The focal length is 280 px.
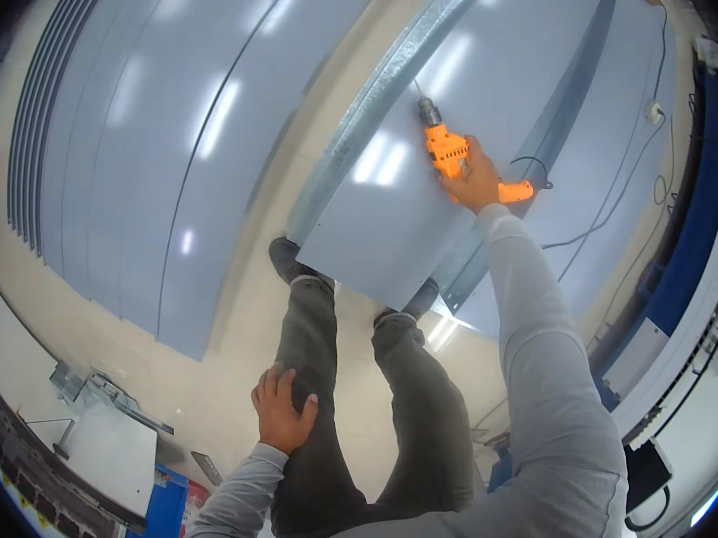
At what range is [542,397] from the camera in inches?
8.39

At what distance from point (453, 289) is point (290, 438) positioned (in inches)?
27.70

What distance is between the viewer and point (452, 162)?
0.494m

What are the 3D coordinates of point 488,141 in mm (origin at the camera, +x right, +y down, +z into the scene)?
(968, -954, 1751)

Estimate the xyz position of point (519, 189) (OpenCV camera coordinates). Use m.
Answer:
(0.356, -0.174, 0.522)

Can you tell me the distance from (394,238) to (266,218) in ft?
1.378

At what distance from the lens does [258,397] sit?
466 mm

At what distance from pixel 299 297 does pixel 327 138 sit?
1.485 ft

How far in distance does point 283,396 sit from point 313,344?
216 mm

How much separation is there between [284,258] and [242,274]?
0.566ft

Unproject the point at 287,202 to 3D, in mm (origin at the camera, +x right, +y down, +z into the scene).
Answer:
(-210, -193, 780)

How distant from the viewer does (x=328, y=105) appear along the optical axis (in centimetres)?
67.0

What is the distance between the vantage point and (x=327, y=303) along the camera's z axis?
791 millimetres

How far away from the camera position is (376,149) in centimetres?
330.9

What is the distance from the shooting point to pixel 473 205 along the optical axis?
472 mm

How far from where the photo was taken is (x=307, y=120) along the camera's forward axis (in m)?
0.692

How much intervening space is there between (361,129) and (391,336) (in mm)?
603

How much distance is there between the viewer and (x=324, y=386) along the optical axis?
58.5cm
